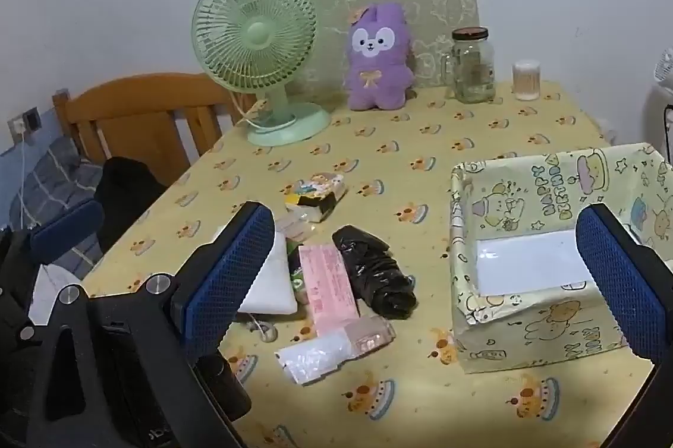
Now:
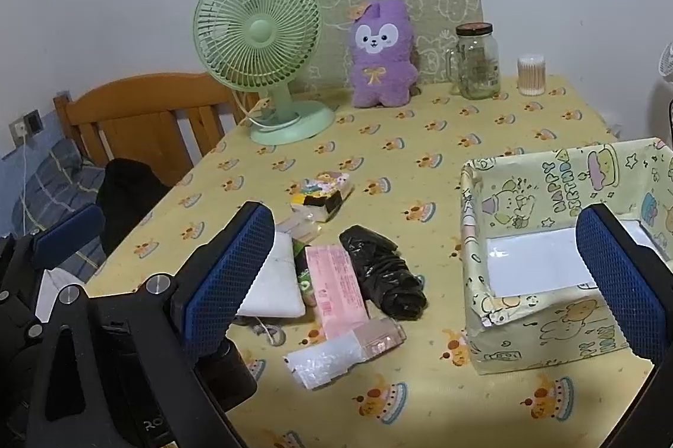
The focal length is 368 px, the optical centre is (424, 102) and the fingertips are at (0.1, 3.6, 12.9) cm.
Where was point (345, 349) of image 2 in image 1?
[335, 346]
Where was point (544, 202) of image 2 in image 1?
[534, 205]
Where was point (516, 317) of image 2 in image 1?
[500, 316]
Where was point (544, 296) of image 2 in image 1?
[527, 296]
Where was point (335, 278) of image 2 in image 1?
[327, 277]
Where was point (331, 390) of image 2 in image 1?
[321, 386]
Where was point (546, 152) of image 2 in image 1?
[536, 156]
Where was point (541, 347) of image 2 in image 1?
[526, 347]
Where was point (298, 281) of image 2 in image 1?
[291, 279]
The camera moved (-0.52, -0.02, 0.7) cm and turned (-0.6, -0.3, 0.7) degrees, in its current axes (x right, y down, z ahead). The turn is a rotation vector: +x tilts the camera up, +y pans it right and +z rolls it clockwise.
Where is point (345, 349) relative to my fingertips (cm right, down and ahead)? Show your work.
In image 1: (335, 346)
Lens distortion: too large to triangulate
Depth ≈ 22.4 cm
Right of the camera ≈ -5.9 cm
Down from the camera ≈ 18.5 cm
Offset = (right, down, depth) − fingertips = (-5.9, 18.5, 22.4) − (0.1, 3.6, 12.9) = (-6.0, 14.9, 9.5) cm
If I closed now, would that point be between the fingertips? no
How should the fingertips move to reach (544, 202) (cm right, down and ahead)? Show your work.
In image 1: (534, 205)
Lens distortion: small
Corrected for the turn = (534, 205) rotated by (0.6, 0.3, -0.7) degrees = (537, 200)
Shift in x = 537 − 544 = -7 px, too small to triangulate
Depth ≈ 31.1 cm
Right of the camera ≈ 10.9 cm
Down from the camera ≈ 9.1 cm
Offset = (right, down, depth) − fingertips = (10.9, 9.1, 31.1) − (0.1, 3.6, 12.9) = (10.8, 5.5, 18.2) cm
If I closed now, would that point be between the fingertips? no
